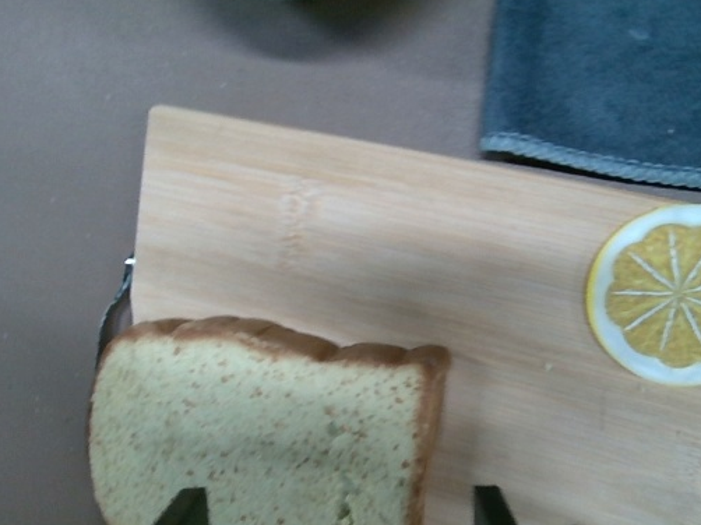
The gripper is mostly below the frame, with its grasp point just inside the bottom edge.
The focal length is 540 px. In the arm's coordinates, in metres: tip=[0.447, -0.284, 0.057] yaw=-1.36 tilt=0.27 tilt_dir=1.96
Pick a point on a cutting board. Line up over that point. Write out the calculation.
Cutting board: at (348, 240)
Where the gripper would land: (371, 454)
Gap right in the image ~ -0.011 m
Gap up in the image ~ 0.076 m
Image right, in the arm's axes = (cos(yaw), sin(yaw)) = (cos(-1.36), sin(-1.36)) = (0.209, -0.978)
Image up, in the arm's axes = (-sin(yaw), cos(yaw)) = (0.978, 0.209)
Move = gap right * image right + gap up * image up = -0.011 * (0.209, -0.978) + 0.076 * (0.978, 0.209) = (0.072, 0.027) m
New position = tip + move = (0.447, -0.284) + (0.072, 0.027) = (0.519, -0.257) m
Distance to move = sqrt(0.072**2 + 0.027**2) = 0.077 m
Lined up to begin with (within 0.02 m)? 0.077 >= 0.02, so no
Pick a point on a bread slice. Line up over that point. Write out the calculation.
Bread slice: at (305, 434)
Where the gripper would land: (371, 454)
Gap right in the image ~ -0.025 m
Gap up in the image ~ 0.005 m
Image right, in the arm's axes = (cos(yaw), sin(yaw)) = (cos(-1.36), sin(-1.36)) = (0.209, -0.978)
Image up, in the arm's axes = (-sin(yaw), cos(yaw)) = (0.978, 0.209)
Move = gap right * image right + gap up * image up = -0.025 * (0.209, -0.978) + 0.005 * (0.978, 0.209) = (0.000, 0.025) m
New position = tip + move = (0.447, -0.284) + (0.000, 0.025) = (0.447, -0.259) m
Distance to move = sqrt(0.000**2 + 0.025**2) = 0.025 m
Lined up to begin with (within 0.02 m)? 0.025 >= 0.02, so no
